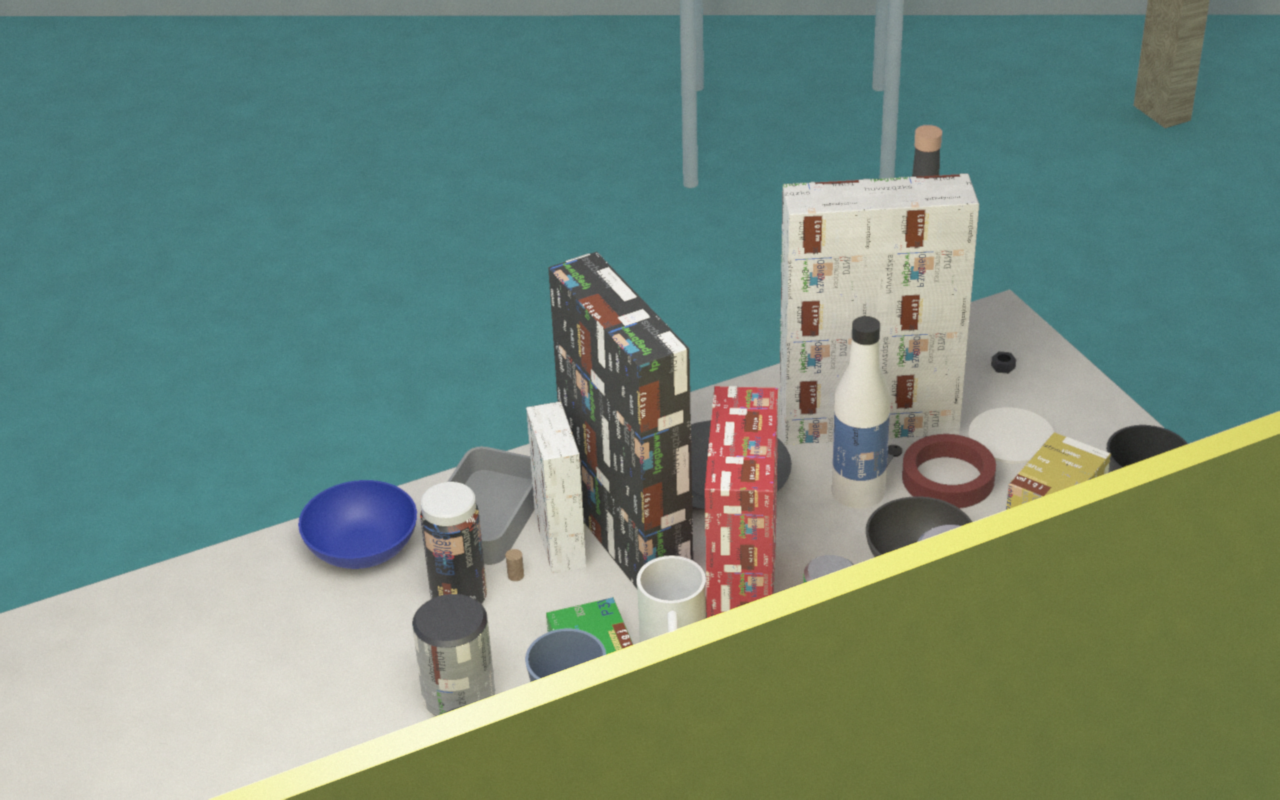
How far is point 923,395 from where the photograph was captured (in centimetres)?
233.3

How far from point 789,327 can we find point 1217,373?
1451mm

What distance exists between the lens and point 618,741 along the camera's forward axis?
1.32 m

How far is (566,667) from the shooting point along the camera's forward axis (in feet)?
6.64

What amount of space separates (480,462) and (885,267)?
0.51 meters

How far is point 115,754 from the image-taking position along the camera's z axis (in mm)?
2017

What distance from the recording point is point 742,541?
2.01 meters

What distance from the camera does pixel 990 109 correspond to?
418.1 centimetres

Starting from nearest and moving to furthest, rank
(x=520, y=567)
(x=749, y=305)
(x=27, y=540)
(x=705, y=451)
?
(x=520, y=567) < (x=705, y=451) < (x=27, y=540) < (x=749, y=305)

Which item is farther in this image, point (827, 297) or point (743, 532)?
point (827, 297)

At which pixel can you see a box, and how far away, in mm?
(887, 278), 2230 mm

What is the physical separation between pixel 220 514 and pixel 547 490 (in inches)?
49.62

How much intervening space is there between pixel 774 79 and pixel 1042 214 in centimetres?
72.5

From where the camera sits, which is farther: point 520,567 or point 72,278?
point 72,278

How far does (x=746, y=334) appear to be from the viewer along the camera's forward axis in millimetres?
3593

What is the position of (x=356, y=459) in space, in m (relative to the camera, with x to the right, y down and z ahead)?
(-0.464, 0.097, 3.351)

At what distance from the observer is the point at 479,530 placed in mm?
2113

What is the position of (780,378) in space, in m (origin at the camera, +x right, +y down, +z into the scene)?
(0.163, -0.025, 2.374)
